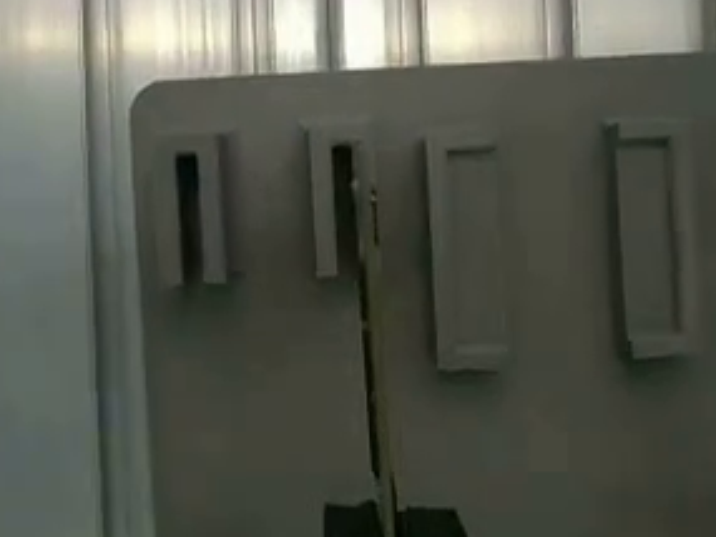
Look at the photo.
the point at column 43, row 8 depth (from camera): 25 centimetres
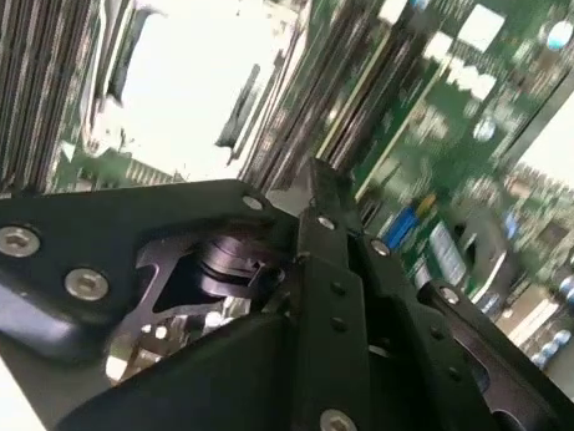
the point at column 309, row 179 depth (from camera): 15 centimetres
